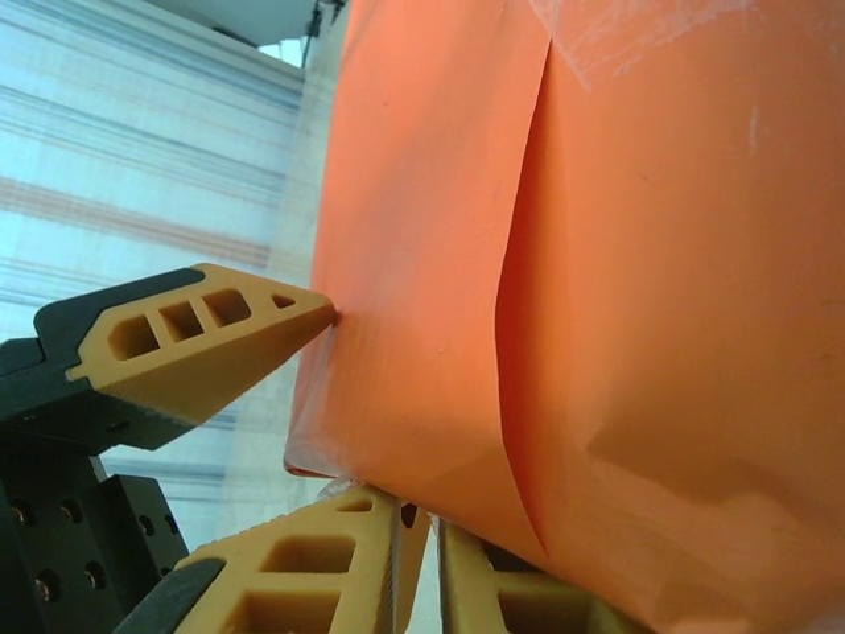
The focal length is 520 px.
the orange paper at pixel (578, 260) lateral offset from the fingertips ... right by 0.7 in
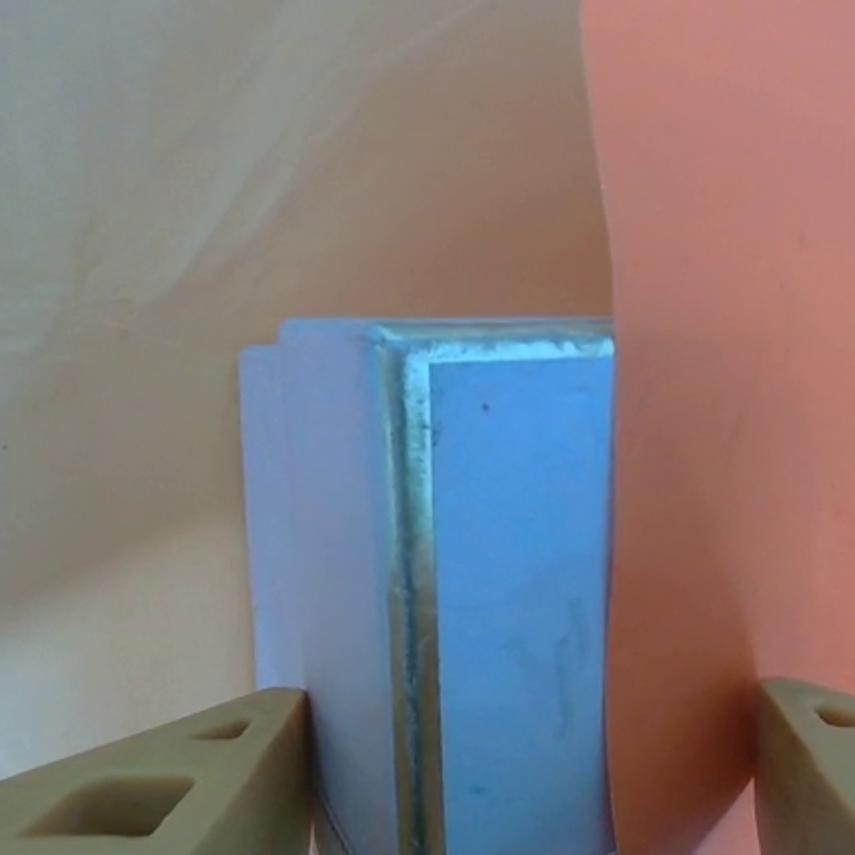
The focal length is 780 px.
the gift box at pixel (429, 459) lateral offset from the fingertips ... left by 0.3 in
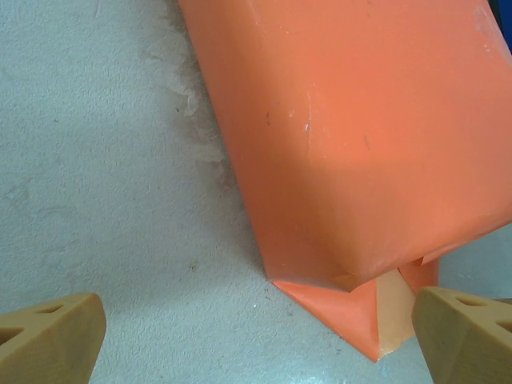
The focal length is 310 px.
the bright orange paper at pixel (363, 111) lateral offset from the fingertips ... right by 1.6 in
